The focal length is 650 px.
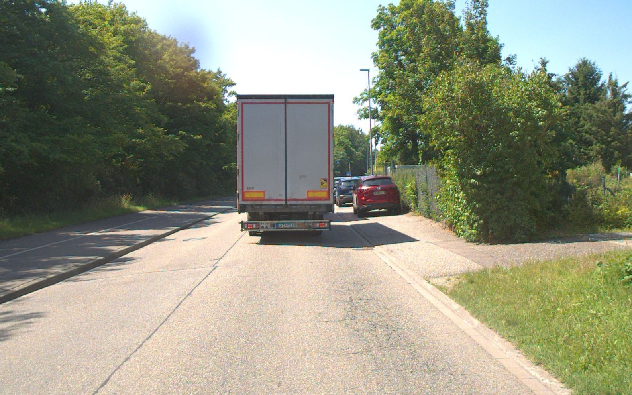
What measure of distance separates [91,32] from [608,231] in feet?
69.8

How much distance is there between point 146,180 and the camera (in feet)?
161

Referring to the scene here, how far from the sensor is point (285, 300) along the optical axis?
28.2ft

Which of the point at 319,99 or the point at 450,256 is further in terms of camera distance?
the point at 319,99

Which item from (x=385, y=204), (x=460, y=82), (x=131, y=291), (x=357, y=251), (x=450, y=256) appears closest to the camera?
(x=131, y=291)

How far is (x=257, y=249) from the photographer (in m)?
15.8

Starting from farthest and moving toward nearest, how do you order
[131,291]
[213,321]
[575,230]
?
1. [575,230]
2. [131,291]
3. [213,321]

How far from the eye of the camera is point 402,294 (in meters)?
9.25

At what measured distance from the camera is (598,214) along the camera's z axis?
56.8ft

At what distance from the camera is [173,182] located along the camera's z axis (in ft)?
177

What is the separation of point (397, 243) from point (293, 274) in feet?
20.4

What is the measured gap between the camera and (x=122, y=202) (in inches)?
1467

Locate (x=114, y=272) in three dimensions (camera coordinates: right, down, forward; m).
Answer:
(-4.04, 1.44, 12.95)

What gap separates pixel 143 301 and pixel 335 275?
3.39 meters

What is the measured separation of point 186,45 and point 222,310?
5785cm

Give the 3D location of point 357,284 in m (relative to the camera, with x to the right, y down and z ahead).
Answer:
(0.64, 1.29, 10.10)

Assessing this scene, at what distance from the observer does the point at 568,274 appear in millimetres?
8961

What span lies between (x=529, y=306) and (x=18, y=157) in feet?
69.0

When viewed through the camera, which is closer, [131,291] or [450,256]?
[131,291]

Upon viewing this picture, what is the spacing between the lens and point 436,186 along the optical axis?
21.0 m

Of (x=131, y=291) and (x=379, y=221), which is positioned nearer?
(x=131, y=291)

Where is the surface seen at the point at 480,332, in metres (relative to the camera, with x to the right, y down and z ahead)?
(1.74, 1.36, 6.91)

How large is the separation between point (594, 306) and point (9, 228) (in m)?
20.1
